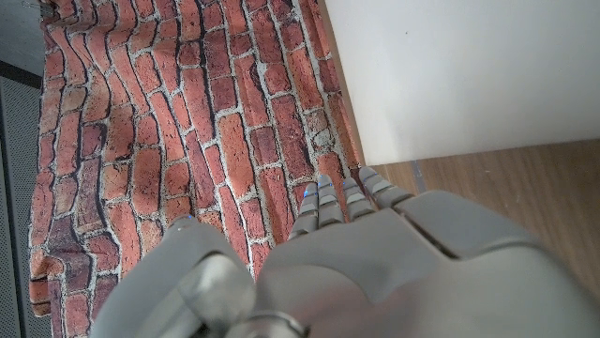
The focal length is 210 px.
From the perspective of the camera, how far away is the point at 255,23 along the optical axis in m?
0.601

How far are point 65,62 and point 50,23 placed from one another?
139 millimetres

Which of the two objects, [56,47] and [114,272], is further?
[56,47]

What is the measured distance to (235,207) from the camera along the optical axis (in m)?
0.495

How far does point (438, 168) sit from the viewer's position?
189 millimetres

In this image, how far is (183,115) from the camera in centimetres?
54.7

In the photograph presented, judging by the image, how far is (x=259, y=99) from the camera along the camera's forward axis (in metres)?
0.518

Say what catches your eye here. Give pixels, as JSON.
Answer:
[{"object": "foam", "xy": [470, 76]}]

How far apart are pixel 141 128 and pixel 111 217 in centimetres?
23.7

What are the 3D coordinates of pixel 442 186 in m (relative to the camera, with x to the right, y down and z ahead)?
(0.133, 0.010, 0.188)

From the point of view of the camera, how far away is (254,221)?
46.6cm

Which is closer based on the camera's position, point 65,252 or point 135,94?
point 65,252

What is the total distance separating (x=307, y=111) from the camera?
0.514 metres

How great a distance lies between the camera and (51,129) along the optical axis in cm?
59.5

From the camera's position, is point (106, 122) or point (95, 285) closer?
point (95, 285)

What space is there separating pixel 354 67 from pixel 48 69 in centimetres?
96.2

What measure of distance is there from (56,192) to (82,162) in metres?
0.087

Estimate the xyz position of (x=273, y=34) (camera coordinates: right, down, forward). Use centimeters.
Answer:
(-6.2, -36.0, 58.3)
